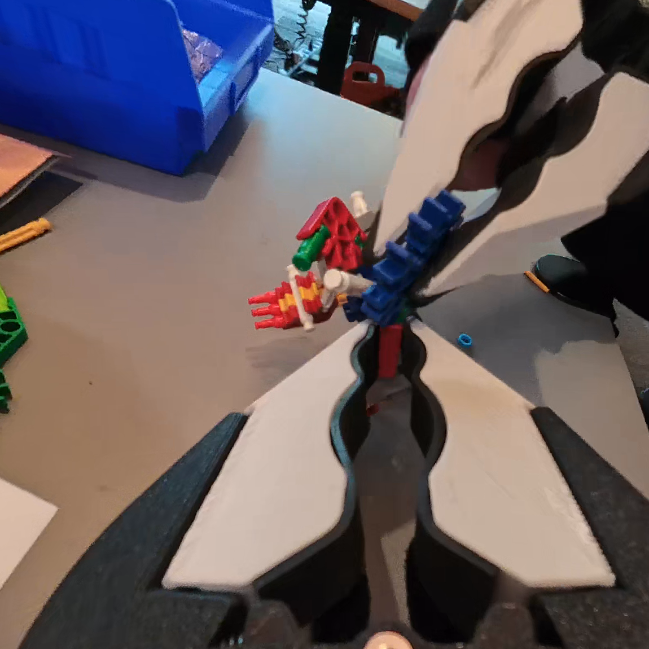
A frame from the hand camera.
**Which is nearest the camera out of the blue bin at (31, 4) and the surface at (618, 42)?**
The surface at (618, 42).

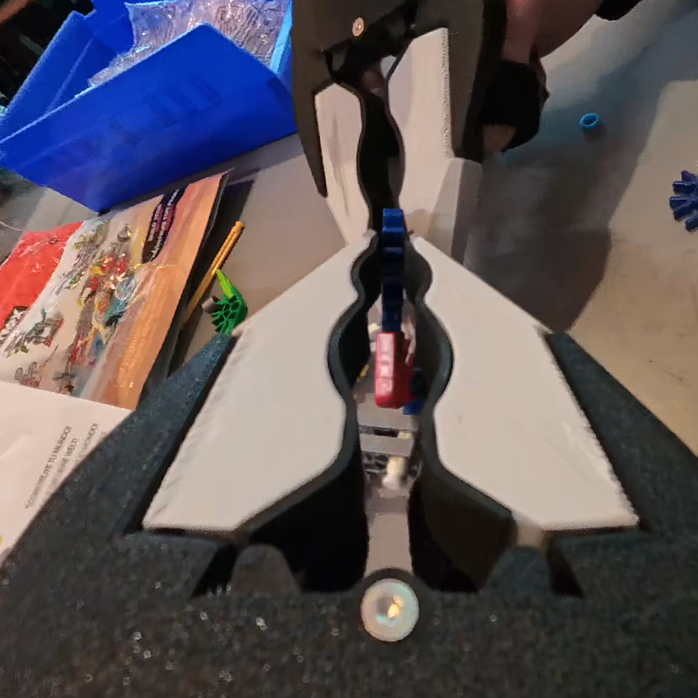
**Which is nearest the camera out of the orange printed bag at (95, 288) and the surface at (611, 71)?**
The surface at (611, 71).

